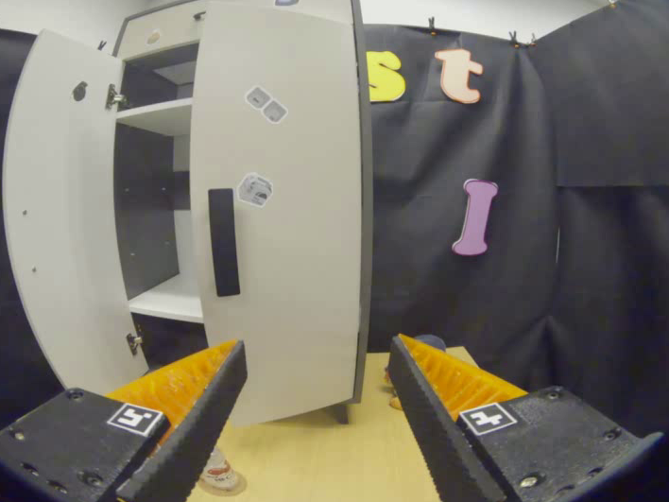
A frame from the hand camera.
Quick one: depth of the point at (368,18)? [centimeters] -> 86.1
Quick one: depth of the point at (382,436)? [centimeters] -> 64.2
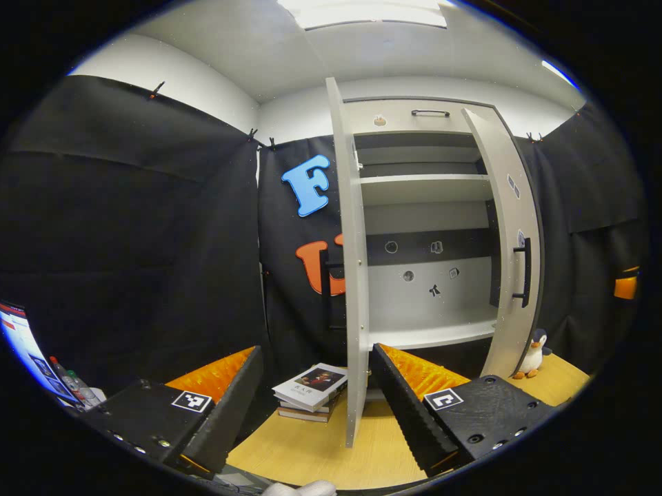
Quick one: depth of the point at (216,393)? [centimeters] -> 7.4
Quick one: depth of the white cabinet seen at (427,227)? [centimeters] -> 70.2
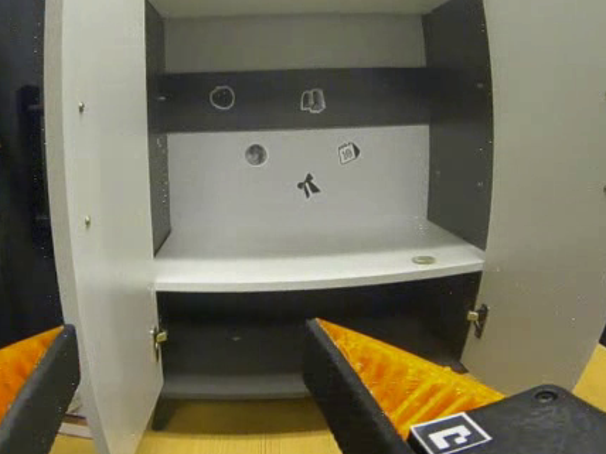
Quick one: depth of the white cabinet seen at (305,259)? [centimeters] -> 65.4
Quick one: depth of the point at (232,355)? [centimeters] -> 70.6
